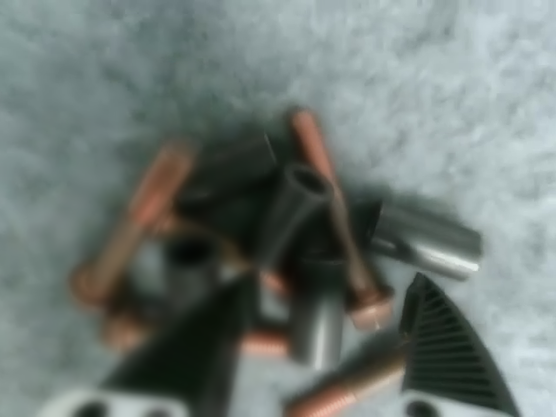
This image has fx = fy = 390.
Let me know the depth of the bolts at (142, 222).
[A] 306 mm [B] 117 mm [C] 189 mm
[B] 117 mm
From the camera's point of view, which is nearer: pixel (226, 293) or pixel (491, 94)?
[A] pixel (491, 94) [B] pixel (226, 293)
[B] pixel (226, 293)
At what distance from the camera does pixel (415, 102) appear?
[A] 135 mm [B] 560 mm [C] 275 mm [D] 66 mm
[A] 135 mm
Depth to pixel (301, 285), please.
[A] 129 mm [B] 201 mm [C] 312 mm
[A] 129 mm
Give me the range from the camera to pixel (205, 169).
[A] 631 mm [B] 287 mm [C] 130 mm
[C] 130 mm
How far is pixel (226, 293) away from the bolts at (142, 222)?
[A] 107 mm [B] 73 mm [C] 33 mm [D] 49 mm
[C] 33 mm
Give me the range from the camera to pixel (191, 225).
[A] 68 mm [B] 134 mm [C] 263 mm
[B] 134 mm
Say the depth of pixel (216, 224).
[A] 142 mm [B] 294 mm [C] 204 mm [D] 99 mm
[A] 142 mm
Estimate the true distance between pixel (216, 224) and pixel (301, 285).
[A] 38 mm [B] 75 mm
[A] 38 mm
